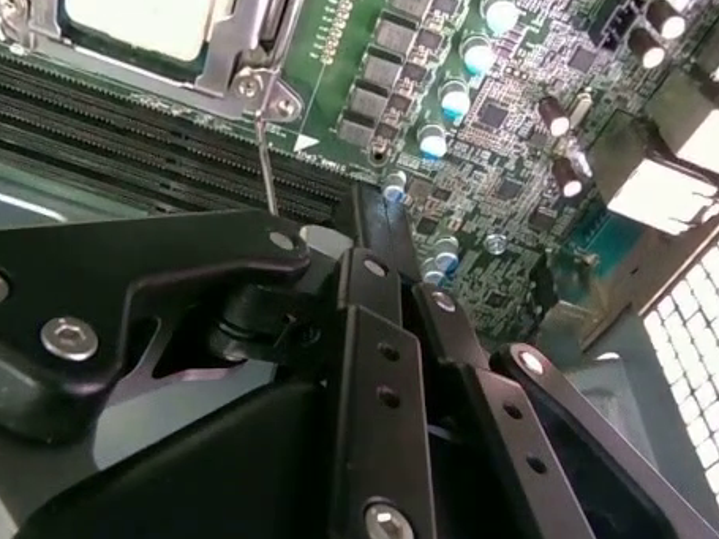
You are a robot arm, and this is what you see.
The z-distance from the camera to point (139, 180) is 20.9 centimeters.
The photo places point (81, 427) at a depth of 7.3 centimeters.
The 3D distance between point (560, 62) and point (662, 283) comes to 6.9 centimeters.
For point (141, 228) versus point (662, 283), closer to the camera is point (141, 228).
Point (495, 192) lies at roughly 20.7 centimeters from the camera.
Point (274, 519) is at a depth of 6.9 centimeters.
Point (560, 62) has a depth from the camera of 17.9 centimeters.
